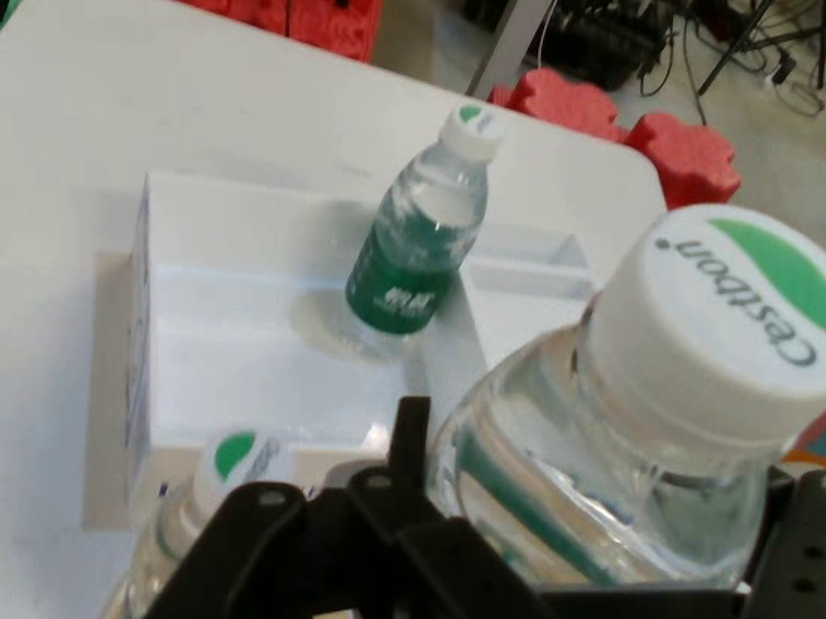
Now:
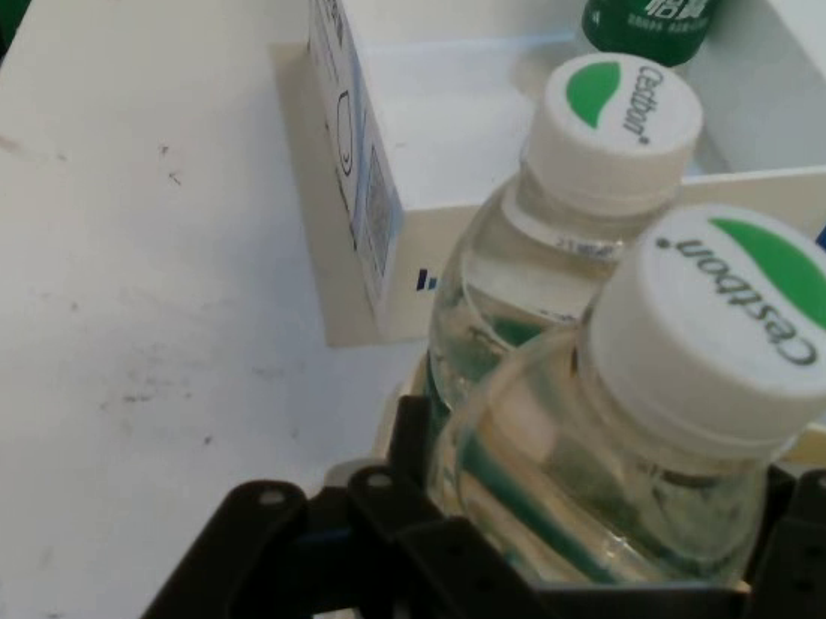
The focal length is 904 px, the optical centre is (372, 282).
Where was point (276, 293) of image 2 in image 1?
[50, 474]
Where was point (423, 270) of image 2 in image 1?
[165, 483]
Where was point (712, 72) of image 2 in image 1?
[434, 343]
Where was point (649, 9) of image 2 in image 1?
[387, 297]
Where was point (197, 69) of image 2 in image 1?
[30, 263]
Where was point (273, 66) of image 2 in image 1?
[96, 271]
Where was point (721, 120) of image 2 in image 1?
[434, 381]
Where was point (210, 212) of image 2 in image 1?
[11, 394]
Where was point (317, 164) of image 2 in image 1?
[112, 364]
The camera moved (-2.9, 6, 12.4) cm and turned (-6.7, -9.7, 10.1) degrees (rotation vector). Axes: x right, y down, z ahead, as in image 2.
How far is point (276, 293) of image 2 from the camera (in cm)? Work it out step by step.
Match in image 1: (50, 474)
Lens distortion: small
Corrected for the turn = (50, 474) rotated by (6.7, 9.7, -10.1) degrees = (245, 397)
Parallax in y = 397 - 293 = 104 px
Pixels from centre = 397 - 282 = 115 px
Depth = (focal length * move down - pixels from centre * move ahead) / parallax = (904 * 6 - 115 * 12.4) / 104 = (5424 - 1426) / 104 = 3998 / 104 = 38.4 cm
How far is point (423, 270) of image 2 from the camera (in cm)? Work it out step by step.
Match in image 1: (165, 483)
Lens distortion: small
Corrected for the turn = (165, 483) rotated by (6.7, 9.7, -10.1) degrees = (351, 390)
Parallax in y = 390 - 270 = 120 px
Pixels from centre = 390 - 282 = 108 px
Depth = (focal length * move down - pixels from centre * move ahead) / parallax = (904 * 6 - 108 * 12.4) / 120 = (5424 - 1339.2) / 120 = 4084.8 / 120 = 34.0 cm
